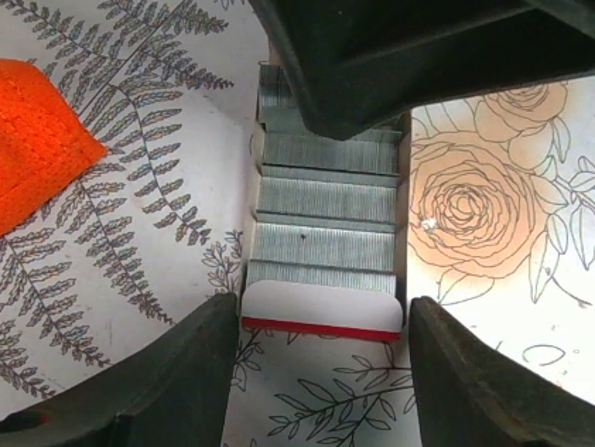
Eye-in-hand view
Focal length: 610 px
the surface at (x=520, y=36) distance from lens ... 107 mm
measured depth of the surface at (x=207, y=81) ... 173 mm
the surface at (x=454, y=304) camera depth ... 154 mm
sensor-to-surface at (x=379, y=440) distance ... 144 mm
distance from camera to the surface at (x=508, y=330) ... 152 mm
